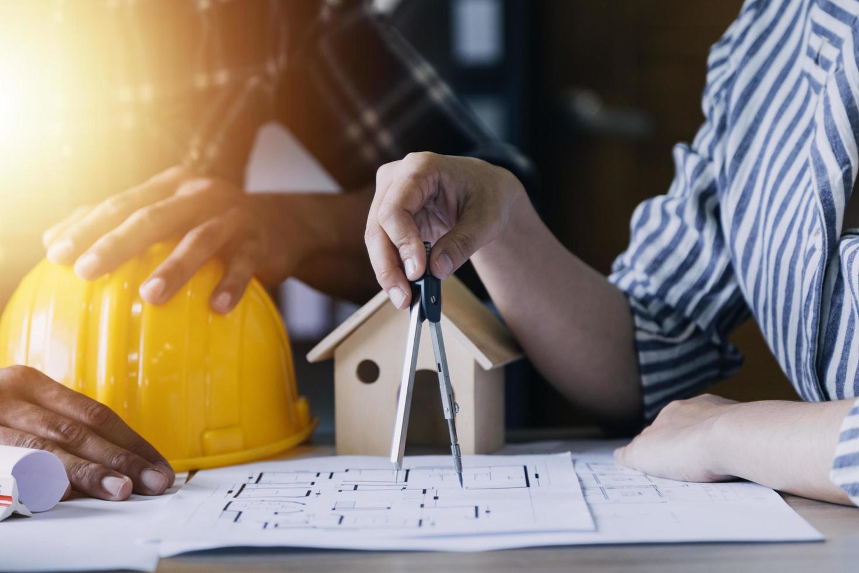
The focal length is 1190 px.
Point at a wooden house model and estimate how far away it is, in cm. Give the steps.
Position in the image: (383, 368)
Endpoints: (335, 385), (520, 354)
Size in pixels = √((520 − 335)² + (385 − 354)²) = 188 px
Real size ≈ 13.9 cm
Distance from the camera = focal length × real size ÷ size in pixels = 1190 × 13.9 ÷ 188 = 88.0 cm
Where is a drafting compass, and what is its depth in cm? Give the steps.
Position in the image: (409, 362)
Endpoints: (425, 241), (460, 485)
Size in pixels = √((460 − 425)² + (485 − 241)²) = 246 px
Real size ≈ 15.1 cm
Distance from the camera = focal length × real size ÷ size in pixels = 1190 × 15.1 ÷ 246 = 73.0 cm
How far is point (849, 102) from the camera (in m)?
0.82
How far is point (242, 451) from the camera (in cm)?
85.5
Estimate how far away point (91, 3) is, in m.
1.27
